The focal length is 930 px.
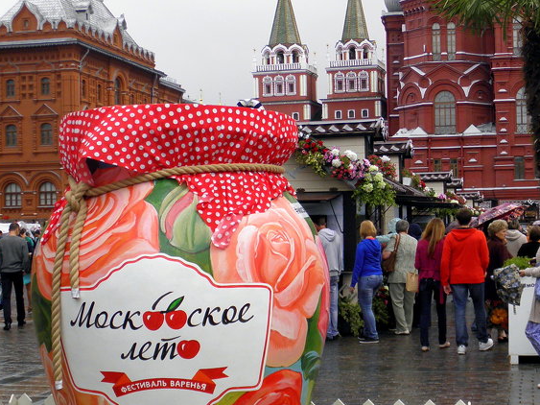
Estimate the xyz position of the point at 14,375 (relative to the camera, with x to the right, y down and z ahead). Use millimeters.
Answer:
(-2722, 1857, 10068)

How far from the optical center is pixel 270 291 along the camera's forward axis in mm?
4623

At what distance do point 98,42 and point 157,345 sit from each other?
175 feet

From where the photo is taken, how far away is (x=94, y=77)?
5562 centimetres

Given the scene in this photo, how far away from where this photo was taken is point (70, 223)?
188 inches

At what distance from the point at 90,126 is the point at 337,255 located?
7798 mm

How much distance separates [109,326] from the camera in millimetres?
4533

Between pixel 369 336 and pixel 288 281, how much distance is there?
794 centimetres

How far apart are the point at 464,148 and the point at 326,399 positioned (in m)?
59.5

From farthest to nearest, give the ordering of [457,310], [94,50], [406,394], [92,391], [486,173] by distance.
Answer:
[486,173], [94,50], [457,310], [406,394], [92,391]

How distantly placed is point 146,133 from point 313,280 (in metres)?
1.15

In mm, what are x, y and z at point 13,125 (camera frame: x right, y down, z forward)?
(-15135, -4542, 56556)

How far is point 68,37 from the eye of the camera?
5443 cm

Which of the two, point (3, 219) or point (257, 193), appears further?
point (3, 219)

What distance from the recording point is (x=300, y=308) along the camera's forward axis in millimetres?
4786

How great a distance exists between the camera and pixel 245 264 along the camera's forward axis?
15.0 feet

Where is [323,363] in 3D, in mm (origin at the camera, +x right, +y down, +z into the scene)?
(621, 1862, 10643)

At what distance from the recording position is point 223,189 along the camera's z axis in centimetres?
472

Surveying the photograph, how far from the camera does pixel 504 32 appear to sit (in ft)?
40.4

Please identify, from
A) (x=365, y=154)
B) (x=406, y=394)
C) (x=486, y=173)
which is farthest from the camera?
(x=486, y=173)

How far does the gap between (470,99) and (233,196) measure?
6426cm

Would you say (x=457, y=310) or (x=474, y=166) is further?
(x=474, y=166)
